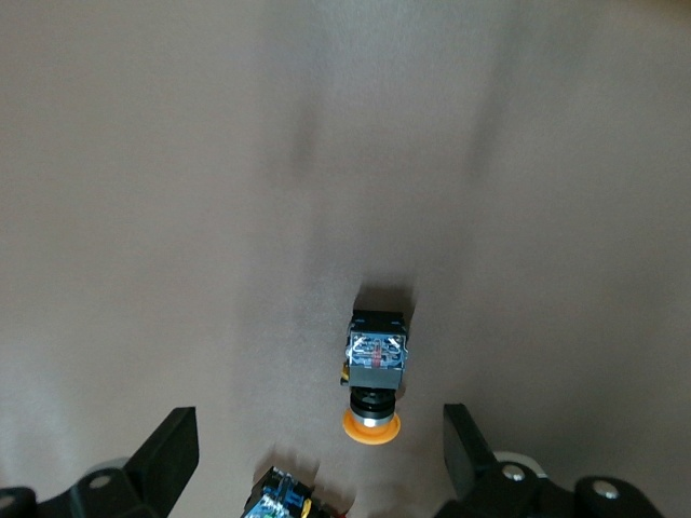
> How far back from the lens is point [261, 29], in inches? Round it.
8 inches
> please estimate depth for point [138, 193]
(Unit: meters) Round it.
0.25 meters
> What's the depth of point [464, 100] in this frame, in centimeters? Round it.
22 centimeters
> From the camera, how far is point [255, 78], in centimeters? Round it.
22 centimeters
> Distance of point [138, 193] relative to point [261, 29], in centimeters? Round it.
12 centimeters
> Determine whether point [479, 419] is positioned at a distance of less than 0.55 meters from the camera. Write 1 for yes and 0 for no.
1
